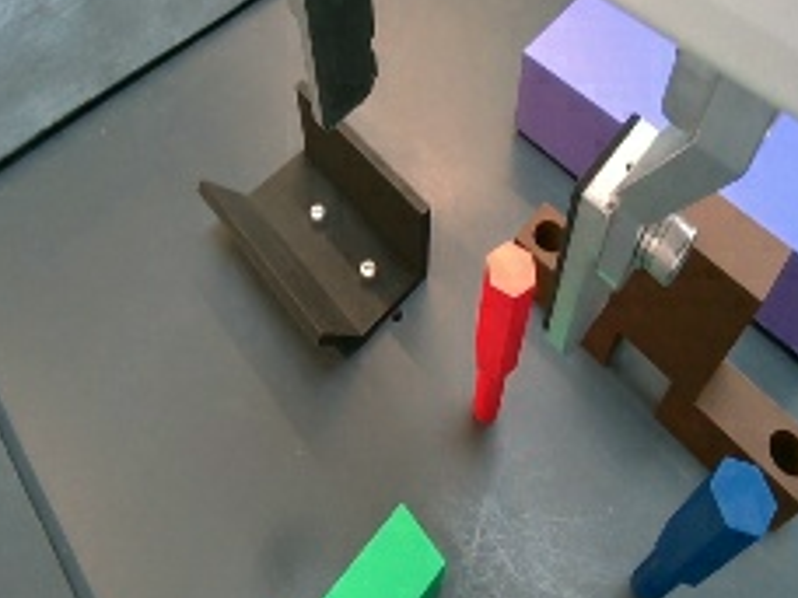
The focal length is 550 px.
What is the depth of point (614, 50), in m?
0.37
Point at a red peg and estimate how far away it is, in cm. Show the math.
Location: (509, 281)
Edges: (476, 329), (524, 336)
Size in pixels = √((524 - 476)² + (336 - 329)²) = 49 px
True size ≈ 2.2 cm
Depth = focal length · true size / size in pixels = 550 · 2.2 / 49 = 24.7 cm
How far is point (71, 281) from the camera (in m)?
0.35
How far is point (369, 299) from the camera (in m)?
0.34
